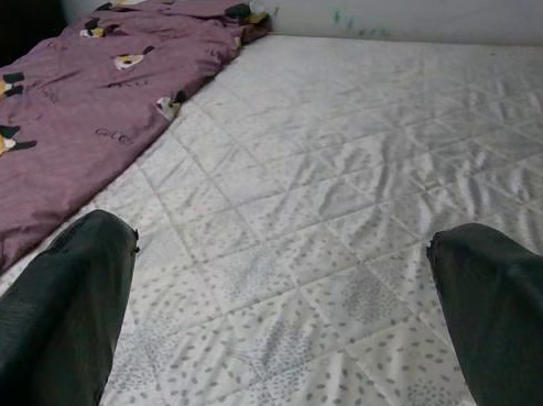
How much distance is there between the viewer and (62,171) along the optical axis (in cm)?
79.3

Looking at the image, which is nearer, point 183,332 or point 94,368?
point 94,368

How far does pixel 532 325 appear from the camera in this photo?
2.72 inches

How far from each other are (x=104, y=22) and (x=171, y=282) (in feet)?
3.820

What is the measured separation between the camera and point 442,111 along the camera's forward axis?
964 millimetres

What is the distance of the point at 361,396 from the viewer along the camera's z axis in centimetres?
45.5

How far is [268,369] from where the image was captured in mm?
482

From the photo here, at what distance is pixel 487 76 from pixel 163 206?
0.835 m

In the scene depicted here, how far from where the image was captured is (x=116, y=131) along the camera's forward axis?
90.5 cm

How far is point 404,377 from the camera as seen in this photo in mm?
471

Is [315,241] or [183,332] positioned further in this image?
[315,241]

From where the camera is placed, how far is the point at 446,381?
467 millimetres

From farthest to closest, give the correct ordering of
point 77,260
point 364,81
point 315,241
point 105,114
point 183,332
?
point 364,81
point 105,114
point 315,241
point 183,332
point 77,260

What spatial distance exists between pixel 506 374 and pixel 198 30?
139.5 centimetres

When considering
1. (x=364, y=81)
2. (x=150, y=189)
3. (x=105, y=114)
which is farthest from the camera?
(x=364, y=81)

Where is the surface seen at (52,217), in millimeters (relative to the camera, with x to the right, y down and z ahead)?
(-350, 23, 697)

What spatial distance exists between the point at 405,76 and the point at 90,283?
1149mm

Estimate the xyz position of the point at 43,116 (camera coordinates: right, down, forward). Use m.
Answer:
(-0.517, -0.197, 0.996)

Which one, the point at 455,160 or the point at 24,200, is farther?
the point at 455,160

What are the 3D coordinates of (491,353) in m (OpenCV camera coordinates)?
(0.039, 0.027, 0.081)

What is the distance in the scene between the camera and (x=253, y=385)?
1.532ft

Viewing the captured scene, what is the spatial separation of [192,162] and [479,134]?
21.58 inches

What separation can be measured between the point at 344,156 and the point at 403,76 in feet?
1.336
